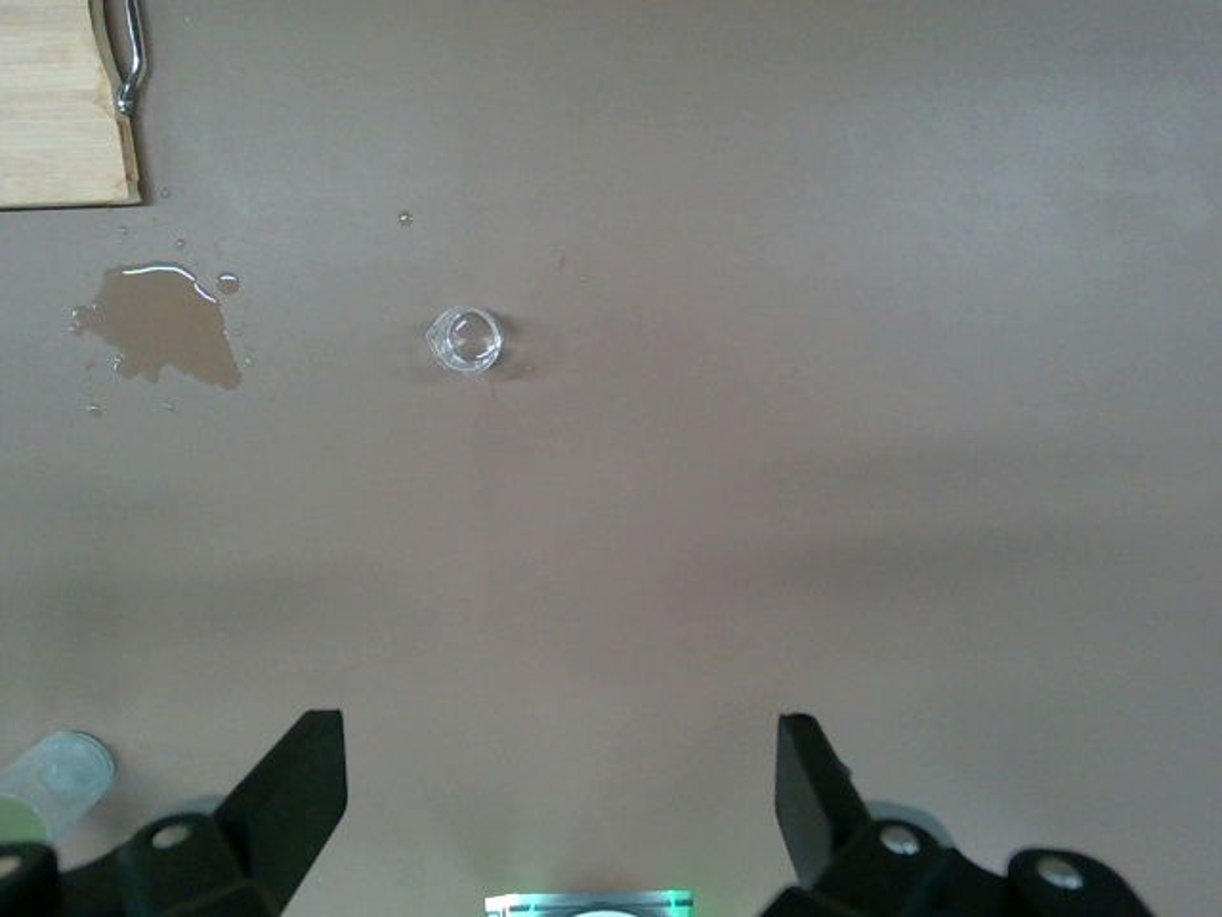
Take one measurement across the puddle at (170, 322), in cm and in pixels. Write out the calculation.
Physical size ≈ 11.4 cm
Edges: (75, 313), (223, 328)
Size in pixels = √((223 − 75)² + (328 − 313)²) = 149 px
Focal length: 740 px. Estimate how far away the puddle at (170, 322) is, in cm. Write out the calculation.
Depth = focal length × physical size / size in pixels = 740 × 11.4 / 149 = 56.6 cm
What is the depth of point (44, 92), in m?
0.516
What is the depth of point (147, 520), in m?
0.607
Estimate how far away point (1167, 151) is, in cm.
55.7
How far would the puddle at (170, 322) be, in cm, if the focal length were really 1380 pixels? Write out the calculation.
Depth = focal length × physical size / size in pixels = 1380 × 11.4 / 149 = 105.6 cm
